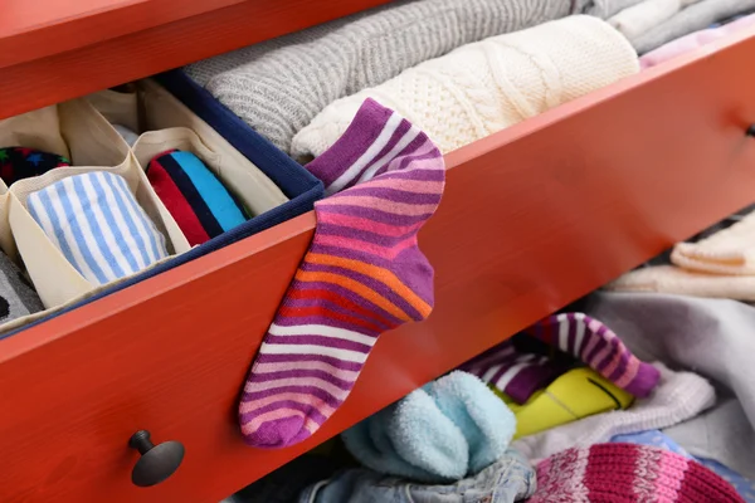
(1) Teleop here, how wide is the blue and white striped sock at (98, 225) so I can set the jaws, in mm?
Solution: approximately 70 millimetres
